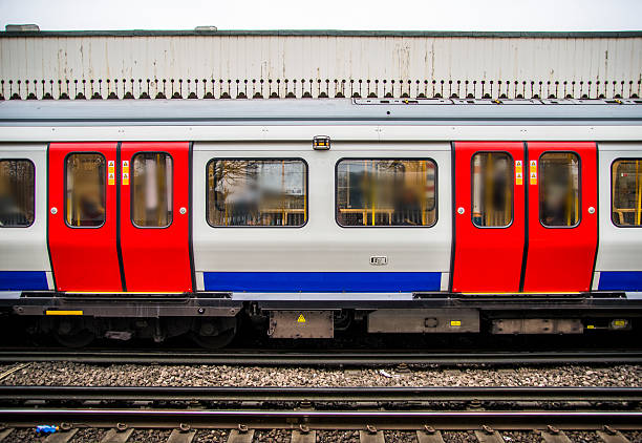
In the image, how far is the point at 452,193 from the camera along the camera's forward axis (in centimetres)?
551

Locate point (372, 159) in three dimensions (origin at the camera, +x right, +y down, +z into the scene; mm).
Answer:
(664, -798, 5551)

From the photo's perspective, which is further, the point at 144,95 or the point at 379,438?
the point at 144,95

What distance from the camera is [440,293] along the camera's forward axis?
5.71 m

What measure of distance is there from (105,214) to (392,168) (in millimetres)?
3757

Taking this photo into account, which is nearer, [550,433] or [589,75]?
[550,433]

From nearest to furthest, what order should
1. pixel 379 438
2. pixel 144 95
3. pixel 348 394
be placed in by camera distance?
pixel 379 438, pixel 348 394, pixel 144 95

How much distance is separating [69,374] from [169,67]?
5715mm

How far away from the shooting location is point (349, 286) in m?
5.67

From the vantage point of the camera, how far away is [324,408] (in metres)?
4.78

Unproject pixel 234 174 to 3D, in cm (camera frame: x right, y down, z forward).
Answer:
(-112, -60, 560)

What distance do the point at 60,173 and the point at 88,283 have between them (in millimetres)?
1475

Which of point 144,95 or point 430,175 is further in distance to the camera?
point 144,95

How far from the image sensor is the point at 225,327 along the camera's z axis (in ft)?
20.0

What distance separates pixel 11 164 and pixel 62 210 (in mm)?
939

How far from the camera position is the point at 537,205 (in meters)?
5.52

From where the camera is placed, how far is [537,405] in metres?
4.77

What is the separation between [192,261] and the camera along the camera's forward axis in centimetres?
562

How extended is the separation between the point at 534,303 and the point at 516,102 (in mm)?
2800

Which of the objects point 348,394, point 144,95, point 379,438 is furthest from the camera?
point 144,95

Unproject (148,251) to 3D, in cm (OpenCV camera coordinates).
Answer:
(-223, 39, 561)

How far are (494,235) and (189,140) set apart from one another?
4080 mm

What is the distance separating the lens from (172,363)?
19.4ft
